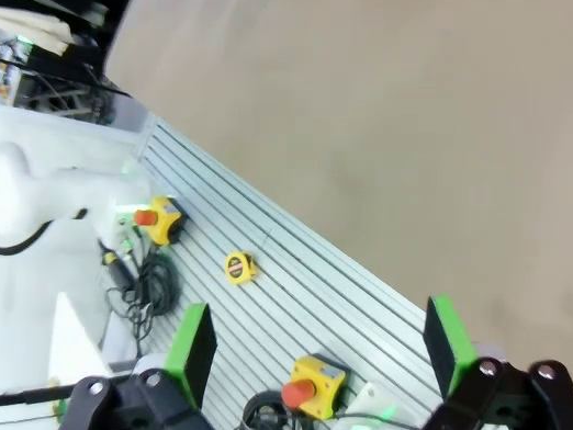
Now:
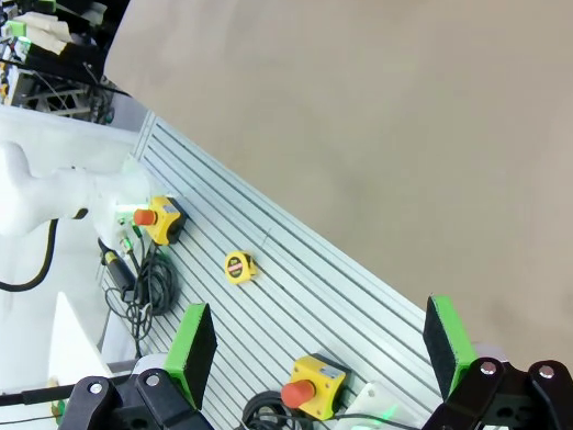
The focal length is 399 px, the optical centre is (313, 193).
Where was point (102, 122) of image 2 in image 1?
[103, 122]
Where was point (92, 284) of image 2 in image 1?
[93, 284]
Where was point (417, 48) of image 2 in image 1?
[417, 49]
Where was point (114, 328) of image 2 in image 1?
[115, 328]
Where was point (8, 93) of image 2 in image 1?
[9, 94]
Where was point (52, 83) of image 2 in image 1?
[53, 84]
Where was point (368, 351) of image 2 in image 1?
[368, 351]
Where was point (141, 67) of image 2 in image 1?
[141, 67]
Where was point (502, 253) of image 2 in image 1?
[501, 253]
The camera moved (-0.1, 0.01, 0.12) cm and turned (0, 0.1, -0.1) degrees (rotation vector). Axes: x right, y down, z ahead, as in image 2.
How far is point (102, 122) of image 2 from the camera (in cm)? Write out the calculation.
Same point in image 1: (103, 122)
Lens distortion: too large to triangulate
Estimated depth ≈ 278.3 cm
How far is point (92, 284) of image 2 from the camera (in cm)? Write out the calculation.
Same point in image 1: (93, 284)
Lens distortion: too large to triangulate
Estimated depth ≈ 193.6 cm
